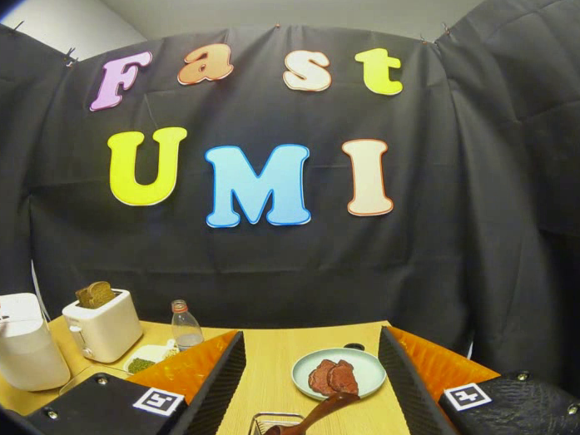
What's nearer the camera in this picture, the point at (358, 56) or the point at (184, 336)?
The point at (184, 336)

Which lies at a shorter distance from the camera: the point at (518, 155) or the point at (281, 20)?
The point at (518, 155)

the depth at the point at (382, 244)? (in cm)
87.1 cm

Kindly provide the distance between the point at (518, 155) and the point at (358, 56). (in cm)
74.9 cm

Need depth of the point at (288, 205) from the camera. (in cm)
88.0 cm

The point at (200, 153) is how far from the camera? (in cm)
87.8 cm

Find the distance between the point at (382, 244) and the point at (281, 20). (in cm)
125.8 cm

